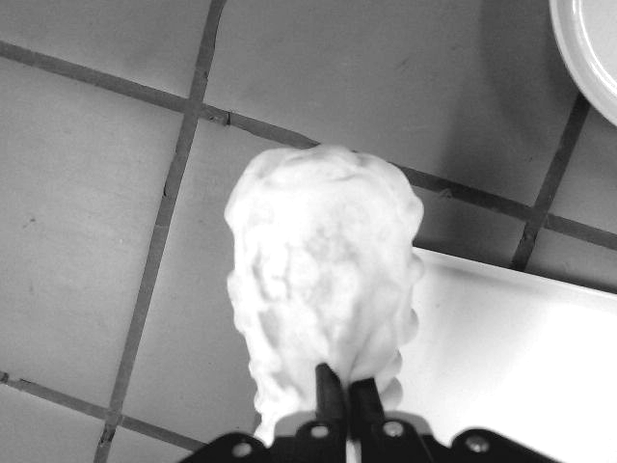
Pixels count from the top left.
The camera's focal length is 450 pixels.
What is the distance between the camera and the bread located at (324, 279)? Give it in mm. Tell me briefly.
135mm or so.

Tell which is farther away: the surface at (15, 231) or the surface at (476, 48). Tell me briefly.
The more distant is the surface at (15, 231).

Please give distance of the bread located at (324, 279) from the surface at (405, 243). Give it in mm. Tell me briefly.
Approximately 28mm.

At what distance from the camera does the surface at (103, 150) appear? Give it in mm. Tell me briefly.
The depth is 307mm.

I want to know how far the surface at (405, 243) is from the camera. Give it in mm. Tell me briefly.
Maybe 140mm.

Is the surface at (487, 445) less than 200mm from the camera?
yes

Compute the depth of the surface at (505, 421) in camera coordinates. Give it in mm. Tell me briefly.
The depth is 306mm.

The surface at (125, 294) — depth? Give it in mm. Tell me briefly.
Maybe 322mm.

